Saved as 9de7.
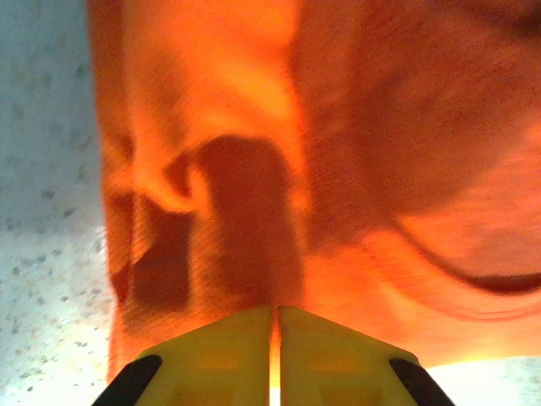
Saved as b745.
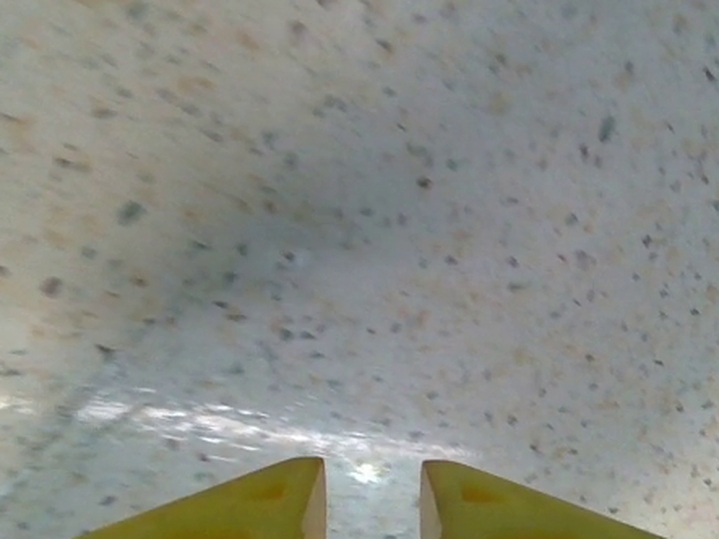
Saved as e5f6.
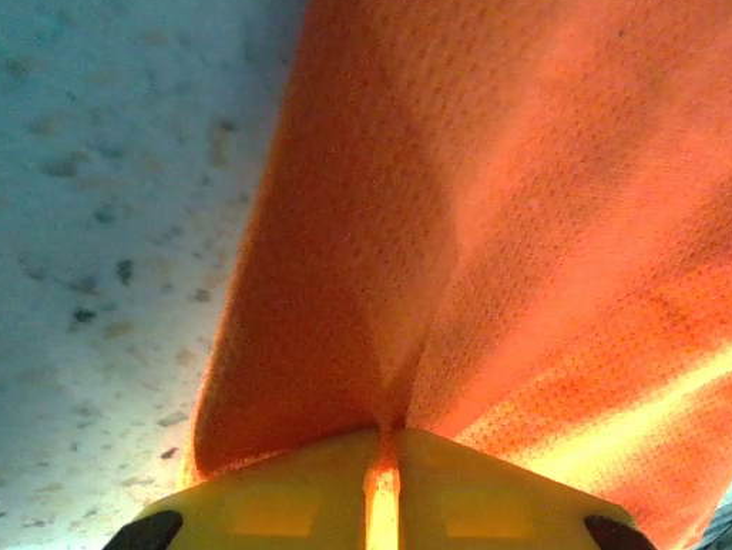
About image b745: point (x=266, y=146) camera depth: 4.4 inches
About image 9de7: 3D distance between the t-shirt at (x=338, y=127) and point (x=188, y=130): 1.6 inches
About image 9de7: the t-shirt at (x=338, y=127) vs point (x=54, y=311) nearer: the t-shirt at (x=338, y=127)
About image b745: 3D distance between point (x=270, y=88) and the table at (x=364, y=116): 0.7 inches
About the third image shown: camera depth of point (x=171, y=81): 1.8 inches
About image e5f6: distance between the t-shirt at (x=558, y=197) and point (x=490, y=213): 0.4 inches
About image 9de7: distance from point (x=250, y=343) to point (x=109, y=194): 2.4 inches
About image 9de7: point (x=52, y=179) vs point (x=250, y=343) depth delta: 1.1 inches
